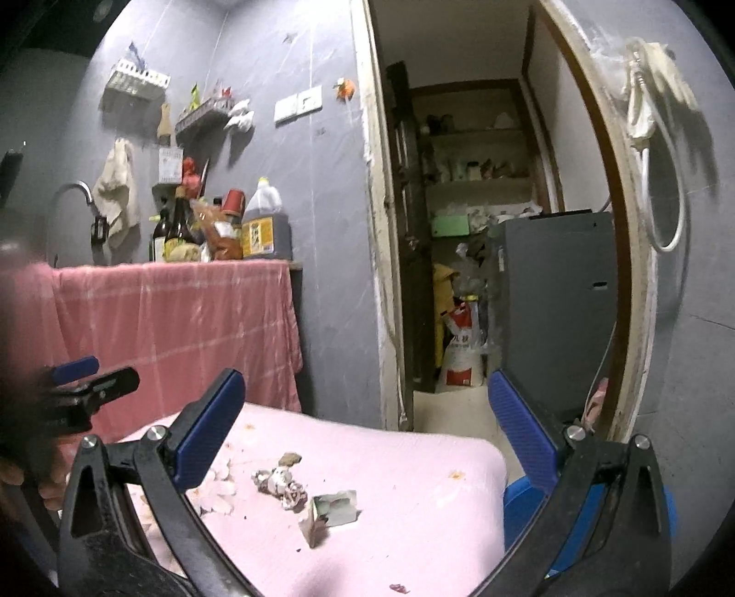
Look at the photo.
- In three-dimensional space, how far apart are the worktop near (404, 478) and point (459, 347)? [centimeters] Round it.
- About 137 centimetres, straight-line.
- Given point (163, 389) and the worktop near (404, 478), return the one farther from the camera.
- Point (163, 389) is more distant.
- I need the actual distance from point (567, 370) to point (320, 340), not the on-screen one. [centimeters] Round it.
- My estimate is 92 centimetres.
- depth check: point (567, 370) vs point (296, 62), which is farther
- Point (567, 370) is farther.
